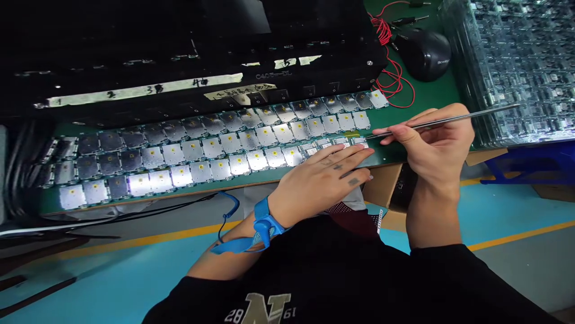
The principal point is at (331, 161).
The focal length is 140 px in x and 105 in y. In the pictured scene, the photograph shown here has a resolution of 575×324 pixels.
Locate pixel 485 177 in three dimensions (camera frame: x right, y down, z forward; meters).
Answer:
(1.184, 0.166, 1.082)

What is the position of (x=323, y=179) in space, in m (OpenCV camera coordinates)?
(-0.009, 0.024, 0.142)

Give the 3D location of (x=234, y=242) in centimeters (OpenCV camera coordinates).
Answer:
(-11.4, 12.7, 16.4)

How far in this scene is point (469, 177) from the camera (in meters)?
1.062

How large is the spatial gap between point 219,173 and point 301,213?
122 millimetres

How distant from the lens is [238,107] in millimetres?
183

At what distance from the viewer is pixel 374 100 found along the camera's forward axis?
0.208 m

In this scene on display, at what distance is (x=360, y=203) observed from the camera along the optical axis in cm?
39.8

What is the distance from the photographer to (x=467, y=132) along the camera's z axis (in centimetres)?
13.5

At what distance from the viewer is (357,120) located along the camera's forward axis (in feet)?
0.663

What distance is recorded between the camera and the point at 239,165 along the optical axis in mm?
178

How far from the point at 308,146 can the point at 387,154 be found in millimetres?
128

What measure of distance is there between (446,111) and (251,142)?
0.221 metres

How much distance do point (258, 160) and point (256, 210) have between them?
0.263 ft

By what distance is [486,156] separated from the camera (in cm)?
66.1

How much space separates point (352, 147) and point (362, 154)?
0.017 m

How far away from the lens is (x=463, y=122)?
0.130 metres
